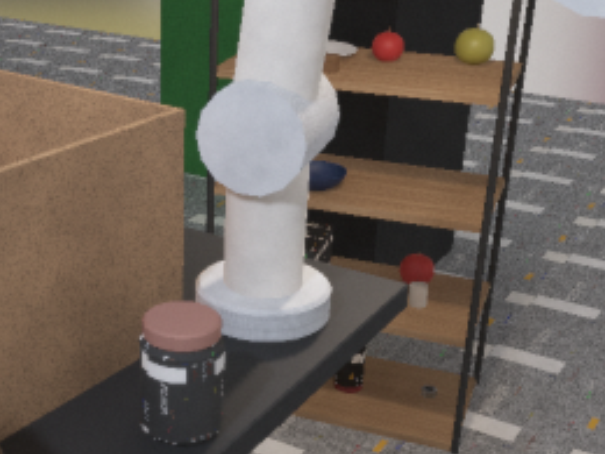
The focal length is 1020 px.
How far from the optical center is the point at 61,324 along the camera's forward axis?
0.811m

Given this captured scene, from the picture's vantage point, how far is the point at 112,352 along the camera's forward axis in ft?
2.885

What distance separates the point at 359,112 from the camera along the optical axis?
2.544 m

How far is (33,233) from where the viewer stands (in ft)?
2.487

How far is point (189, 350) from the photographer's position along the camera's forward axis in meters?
0.759

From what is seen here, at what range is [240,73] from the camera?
90.5cm

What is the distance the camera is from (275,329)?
95.1cm

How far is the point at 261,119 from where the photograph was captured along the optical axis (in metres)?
0.886

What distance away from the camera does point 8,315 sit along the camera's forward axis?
75.4 centimetres
